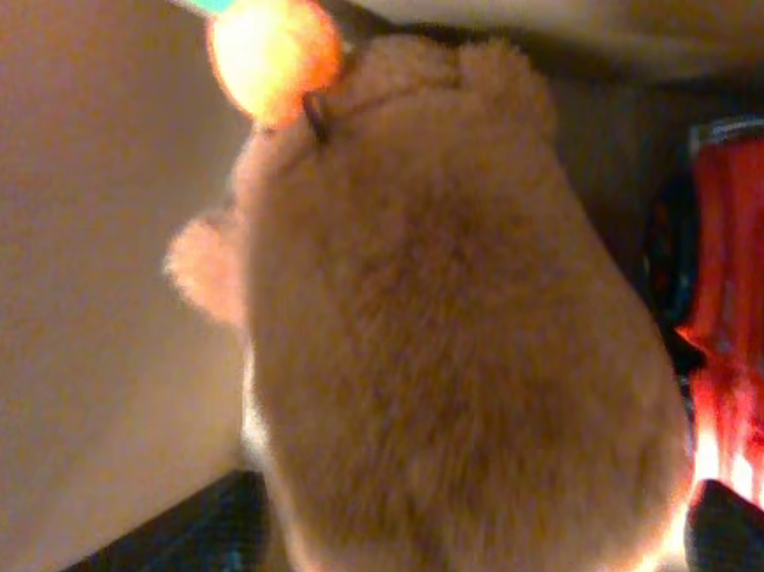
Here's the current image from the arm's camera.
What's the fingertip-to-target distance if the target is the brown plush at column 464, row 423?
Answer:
Approximately 0.7 inches
